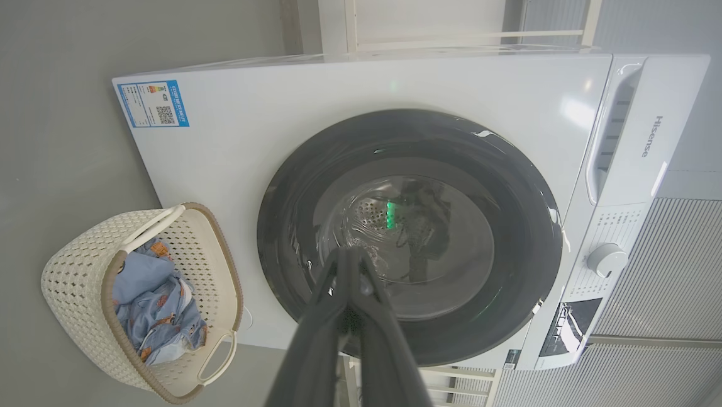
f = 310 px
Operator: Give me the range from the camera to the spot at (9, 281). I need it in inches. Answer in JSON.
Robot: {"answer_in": 13}
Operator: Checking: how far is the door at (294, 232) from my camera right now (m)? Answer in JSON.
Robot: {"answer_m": 0.51}
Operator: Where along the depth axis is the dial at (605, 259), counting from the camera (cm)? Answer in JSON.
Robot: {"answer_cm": 47}
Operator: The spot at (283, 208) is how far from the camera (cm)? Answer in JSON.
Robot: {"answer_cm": 48}
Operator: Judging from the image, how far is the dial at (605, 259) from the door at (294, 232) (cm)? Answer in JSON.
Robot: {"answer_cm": 48}
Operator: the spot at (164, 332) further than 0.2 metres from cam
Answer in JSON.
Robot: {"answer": true}
